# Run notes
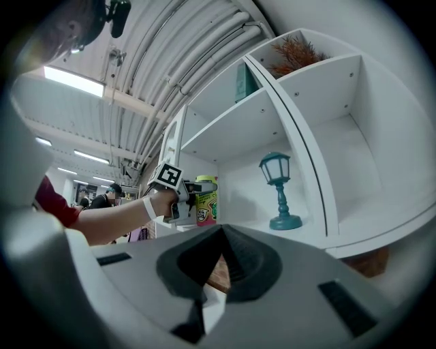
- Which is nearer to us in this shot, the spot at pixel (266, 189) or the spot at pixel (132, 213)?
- the spot at pixel (132, 213)
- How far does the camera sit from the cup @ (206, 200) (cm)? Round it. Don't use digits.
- thirty-four centimetres
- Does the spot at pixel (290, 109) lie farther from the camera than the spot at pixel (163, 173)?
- no
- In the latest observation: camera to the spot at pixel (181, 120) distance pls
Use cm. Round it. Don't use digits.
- forty-eight centimetres
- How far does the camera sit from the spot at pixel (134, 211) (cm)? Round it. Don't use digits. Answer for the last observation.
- twenty-one centimetres
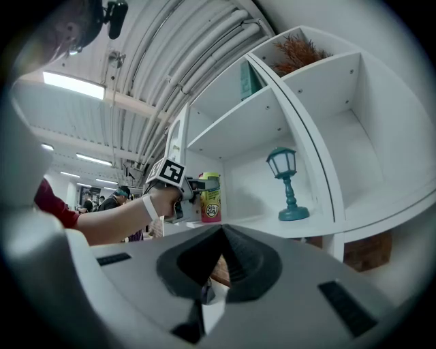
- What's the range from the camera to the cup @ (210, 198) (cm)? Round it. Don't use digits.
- thirty-four centimetres
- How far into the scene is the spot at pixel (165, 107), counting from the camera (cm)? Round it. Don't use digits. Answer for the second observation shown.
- one hundred forty-five centimetres
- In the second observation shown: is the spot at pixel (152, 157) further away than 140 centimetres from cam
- yes
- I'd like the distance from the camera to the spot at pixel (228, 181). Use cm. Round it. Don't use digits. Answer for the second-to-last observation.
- fifty-two centimetres
